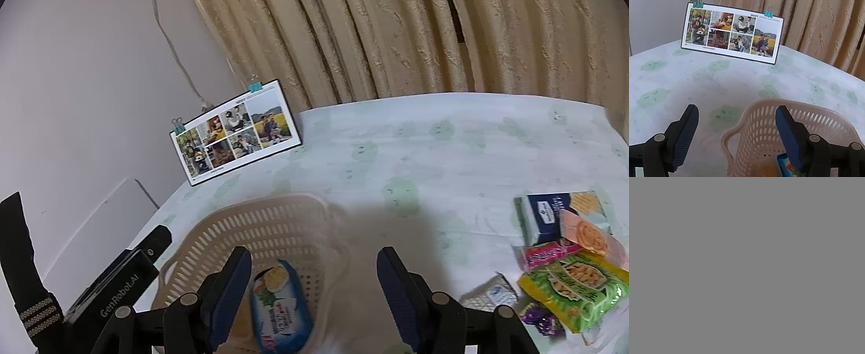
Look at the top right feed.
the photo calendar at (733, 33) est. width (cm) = 13.9
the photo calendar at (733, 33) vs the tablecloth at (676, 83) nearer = tablecloth
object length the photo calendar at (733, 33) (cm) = 28.6
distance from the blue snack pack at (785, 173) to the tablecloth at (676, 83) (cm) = 26.0
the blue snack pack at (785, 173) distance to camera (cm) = 14.9
